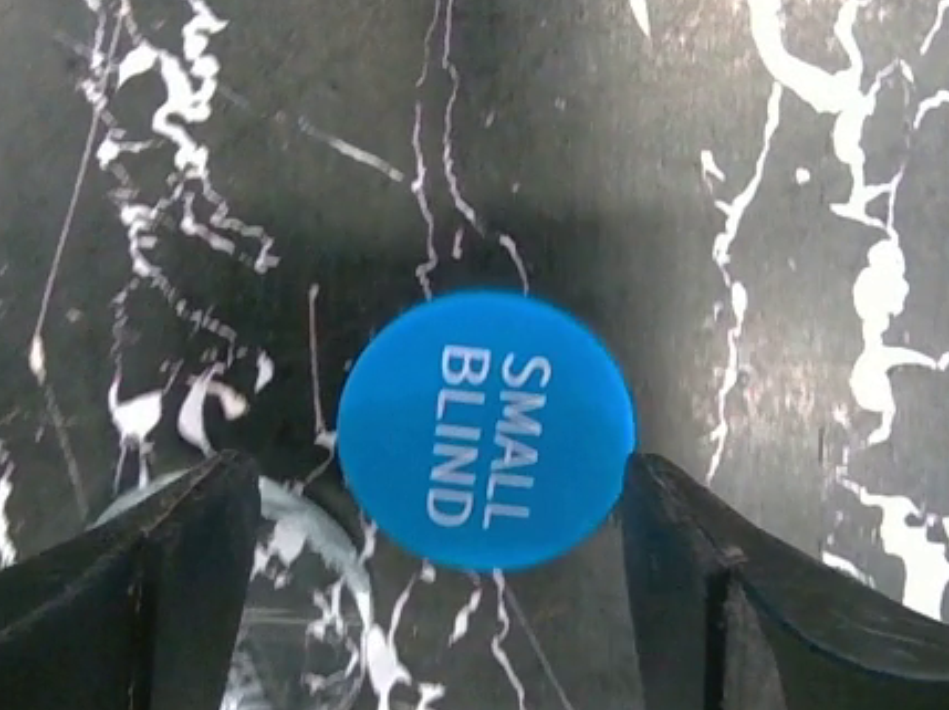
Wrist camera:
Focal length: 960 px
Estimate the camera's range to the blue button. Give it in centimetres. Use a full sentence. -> Seen from the camera, the blue button lies at a depth of 15.8 cm.
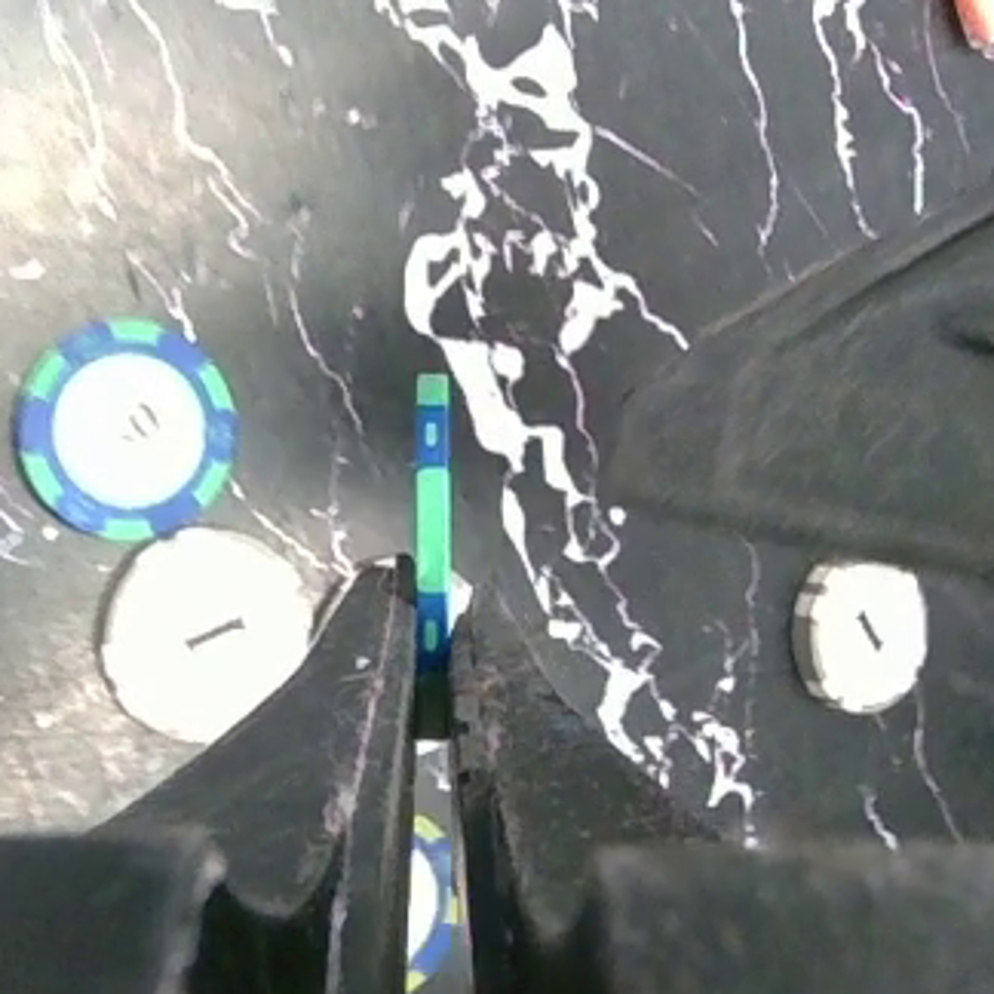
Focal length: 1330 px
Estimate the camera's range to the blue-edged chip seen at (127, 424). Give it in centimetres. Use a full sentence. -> Seen from the camera, the blue-edged chip seen at (127, 424) lies at a depth of 23.9 cm.
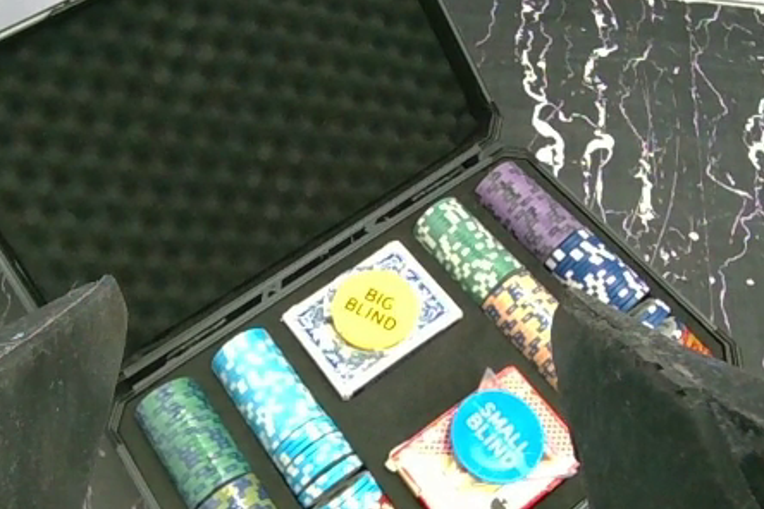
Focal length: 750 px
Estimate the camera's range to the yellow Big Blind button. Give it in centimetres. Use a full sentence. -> Seen from the camera, the yellow Big Blind button lies at a depth of 44.2 cm.
